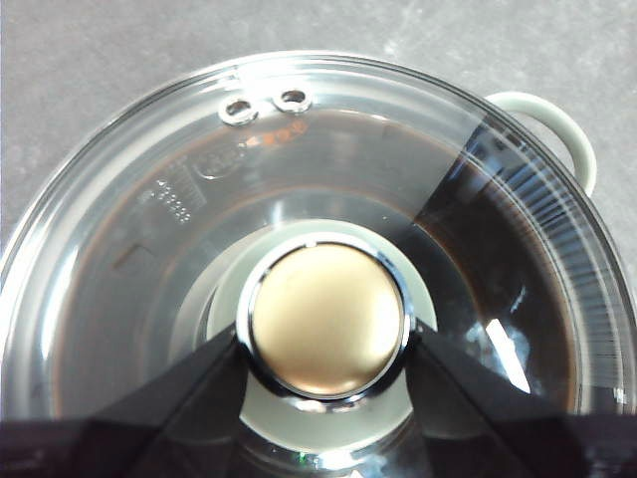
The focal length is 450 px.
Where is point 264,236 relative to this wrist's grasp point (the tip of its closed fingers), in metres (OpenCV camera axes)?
(-0.019, -0.028, 0.008)

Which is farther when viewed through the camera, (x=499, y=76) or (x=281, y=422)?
(x=499, y=76)

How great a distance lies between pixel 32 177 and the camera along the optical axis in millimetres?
332

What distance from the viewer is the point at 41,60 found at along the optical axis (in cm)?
35.8

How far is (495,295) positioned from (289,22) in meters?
0.290

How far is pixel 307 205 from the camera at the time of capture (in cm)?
18.5

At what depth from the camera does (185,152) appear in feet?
0.555

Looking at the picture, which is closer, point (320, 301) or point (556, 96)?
point (320, 301)

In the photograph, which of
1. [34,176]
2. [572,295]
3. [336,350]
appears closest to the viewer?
[336,350]

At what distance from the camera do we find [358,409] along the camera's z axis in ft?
0.386

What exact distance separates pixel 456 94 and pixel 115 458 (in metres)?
0.165

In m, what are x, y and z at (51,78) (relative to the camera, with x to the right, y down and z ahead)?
(-0.214, -0.126, 0.353)

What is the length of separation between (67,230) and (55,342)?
0.126 feet

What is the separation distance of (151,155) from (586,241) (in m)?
0.165

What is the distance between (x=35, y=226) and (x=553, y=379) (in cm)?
19.5

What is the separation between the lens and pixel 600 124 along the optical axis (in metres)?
0.359

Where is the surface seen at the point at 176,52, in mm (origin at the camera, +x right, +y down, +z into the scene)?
(-117, -147, 357)

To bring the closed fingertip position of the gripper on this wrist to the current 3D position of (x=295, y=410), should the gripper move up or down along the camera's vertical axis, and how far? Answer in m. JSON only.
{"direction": "down", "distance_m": 0.018}

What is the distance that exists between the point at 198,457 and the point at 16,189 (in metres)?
0.322

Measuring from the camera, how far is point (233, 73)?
173 millimetres

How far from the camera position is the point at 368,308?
0.355 feet

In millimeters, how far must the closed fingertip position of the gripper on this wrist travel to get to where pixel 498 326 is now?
87

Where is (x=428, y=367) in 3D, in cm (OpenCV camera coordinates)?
(2.3, 2.9, 10.3)

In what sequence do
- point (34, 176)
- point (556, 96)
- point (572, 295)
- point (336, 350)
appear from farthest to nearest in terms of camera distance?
1. point (556, 96)
2. point (34, 176)
3. point (572, 295)
4. point (336, 350)

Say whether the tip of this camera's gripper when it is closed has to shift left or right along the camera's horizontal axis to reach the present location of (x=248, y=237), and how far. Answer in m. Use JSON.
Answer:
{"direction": "left", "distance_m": 0.031}

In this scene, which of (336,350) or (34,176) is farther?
(34,176)

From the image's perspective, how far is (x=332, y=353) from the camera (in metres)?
0.105
